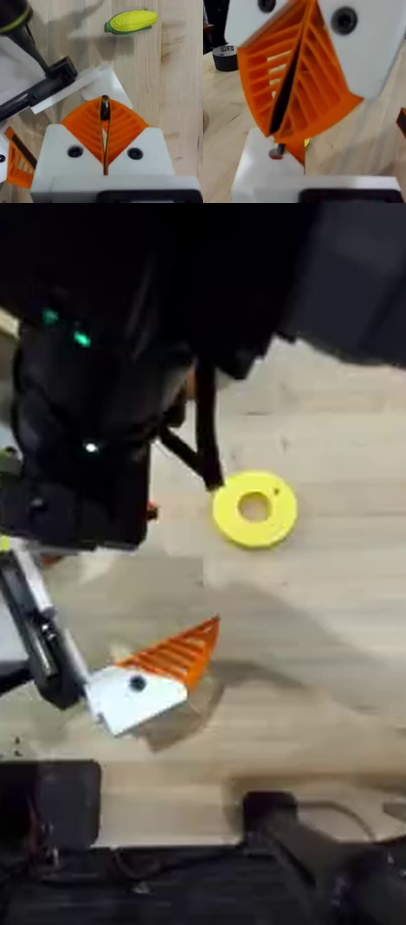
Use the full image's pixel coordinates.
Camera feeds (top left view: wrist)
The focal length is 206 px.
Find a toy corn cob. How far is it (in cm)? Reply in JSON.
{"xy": [133, 21], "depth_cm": 34.1}
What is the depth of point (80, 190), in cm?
10.0
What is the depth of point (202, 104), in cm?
42.8
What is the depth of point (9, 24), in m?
0.09
